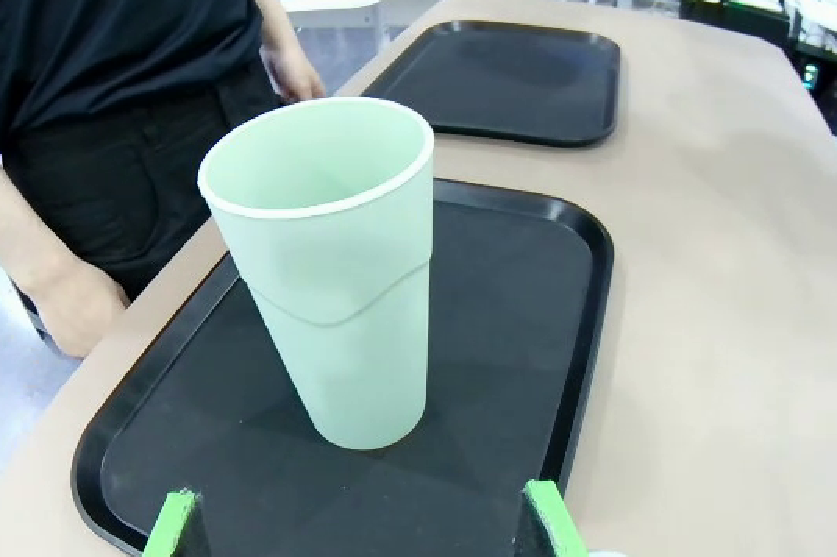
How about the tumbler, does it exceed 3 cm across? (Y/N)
Y.

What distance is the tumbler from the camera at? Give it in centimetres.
Around 19.1 cm.

